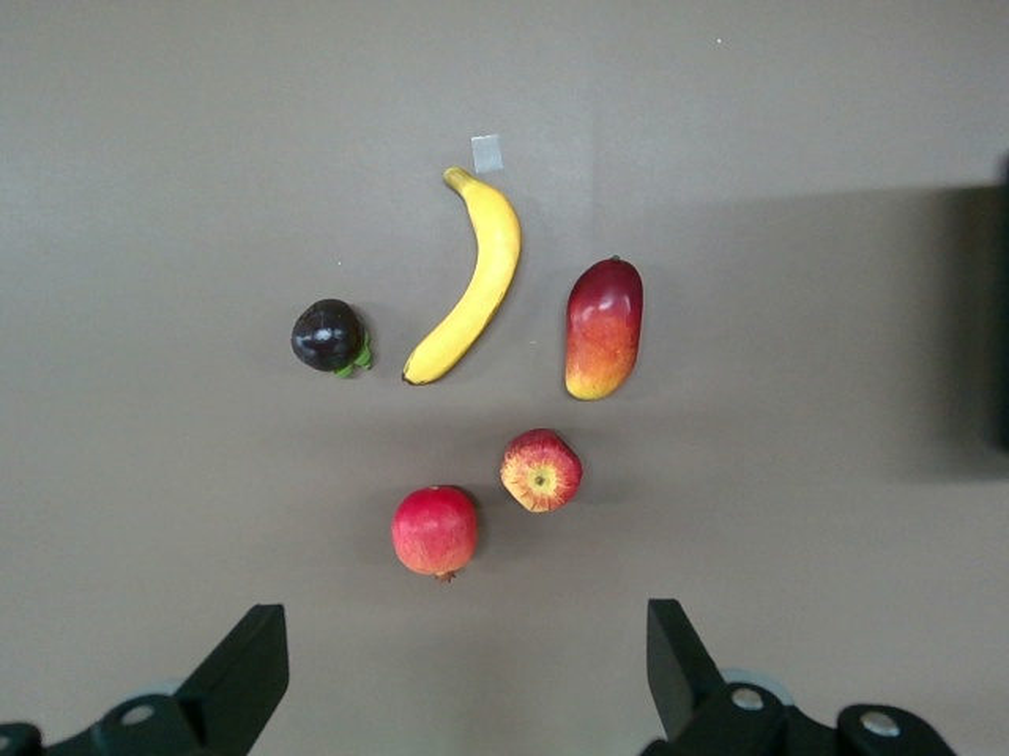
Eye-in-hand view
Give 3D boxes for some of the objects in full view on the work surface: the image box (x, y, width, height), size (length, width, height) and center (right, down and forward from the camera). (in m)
- red pomegranate: [391, 485, 87, 98], [0.074, 0.071, 0.065], [-0.059, 0.130, 0.552] m

